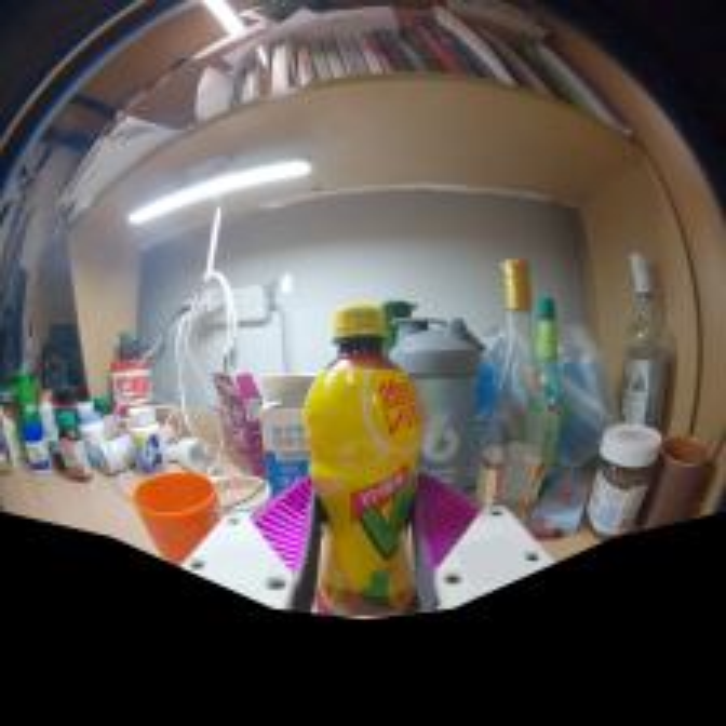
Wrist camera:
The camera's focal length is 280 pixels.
(1) Checking: how far is the spot at (299, 390) from my camera right now? Report lengths in m. Round it. Return JSON.
Solution: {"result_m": 0.33}
(2) How far into the scene is the spot at (452, 419), counting from the camera? Report lengths in m. Round it. Return JSON.
Solution: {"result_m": 0.24}
(3) Tell me how far into the scene the spot at (218, 432) sits, measured from the camera. Report lengths in m. Round it. Return JSON.
Solution: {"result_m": 0.47}
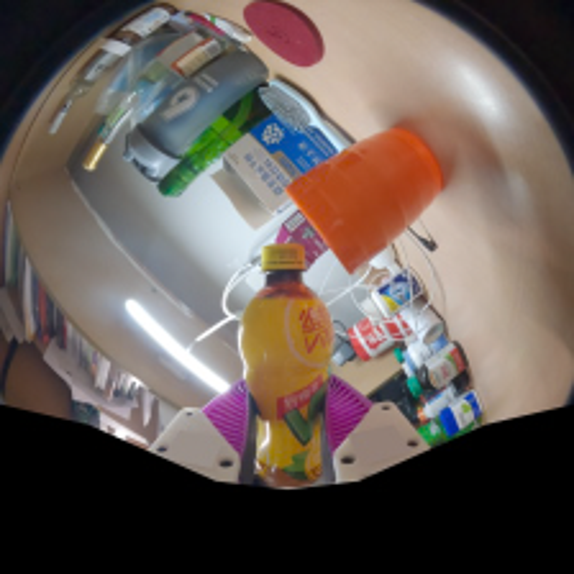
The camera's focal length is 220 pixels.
(4) Checking: how far is the orange cup near (375, 190) from my camera right now? Report lengths in m. Round it. Return JSON.
Solution: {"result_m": 0.11}
(5) How far into the scene is the bottle near (288, 365), counting from the camera? Report lengths in m. Round it. Return JSON.
Solution: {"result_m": 0.10}
(6) Tell me how far into the scene the spot at (472, 321) sits, measured from the camera. Report lengths in m. Round it. Return JSON.
Solution: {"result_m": 0.19}
